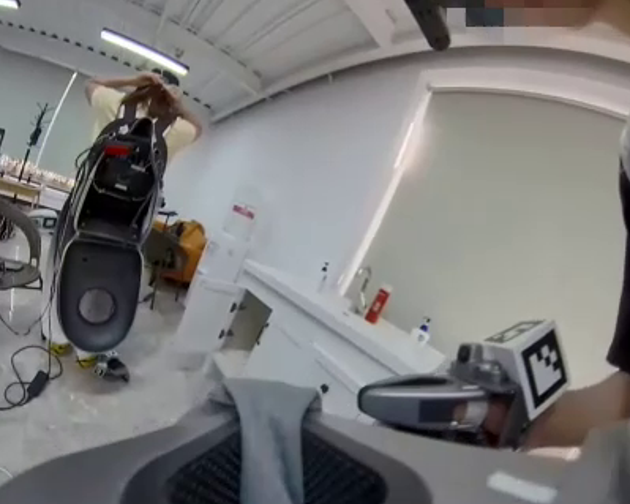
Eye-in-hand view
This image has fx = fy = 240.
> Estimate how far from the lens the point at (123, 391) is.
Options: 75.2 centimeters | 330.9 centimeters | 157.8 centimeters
75.2 centimeters
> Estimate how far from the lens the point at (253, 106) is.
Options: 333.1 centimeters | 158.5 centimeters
333.1 centimeters
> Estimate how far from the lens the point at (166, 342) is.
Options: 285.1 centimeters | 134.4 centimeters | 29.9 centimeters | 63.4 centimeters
134.4 centimeters
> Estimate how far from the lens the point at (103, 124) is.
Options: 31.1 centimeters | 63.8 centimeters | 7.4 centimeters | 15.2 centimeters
63.8 centimeters
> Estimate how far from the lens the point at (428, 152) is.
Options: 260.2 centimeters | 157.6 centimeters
157.6 centimeters
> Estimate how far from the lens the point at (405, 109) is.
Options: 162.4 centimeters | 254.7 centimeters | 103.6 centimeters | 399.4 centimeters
162.4 centimeters
